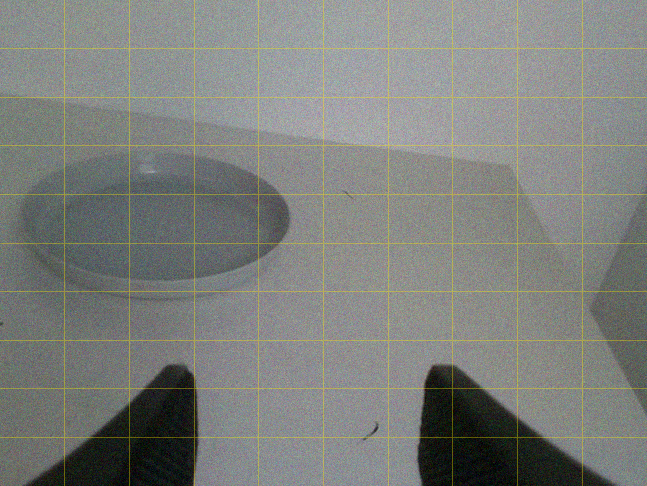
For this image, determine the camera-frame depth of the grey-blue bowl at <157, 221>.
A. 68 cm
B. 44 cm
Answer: B
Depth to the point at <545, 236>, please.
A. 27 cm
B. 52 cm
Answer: B
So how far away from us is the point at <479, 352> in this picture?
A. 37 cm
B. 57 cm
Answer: A
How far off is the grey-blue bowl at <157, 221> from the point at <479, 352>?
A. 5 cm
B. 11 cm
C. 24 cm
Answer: C
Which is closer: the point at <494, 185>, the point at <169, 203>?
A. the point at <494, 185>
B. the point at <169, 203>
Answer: B
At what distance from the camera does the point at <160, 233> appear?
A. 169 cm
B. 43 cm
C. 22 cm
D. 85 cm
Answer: B
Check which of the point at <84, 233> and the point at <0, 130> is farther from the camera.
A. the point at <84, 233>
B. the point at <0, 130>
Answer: B
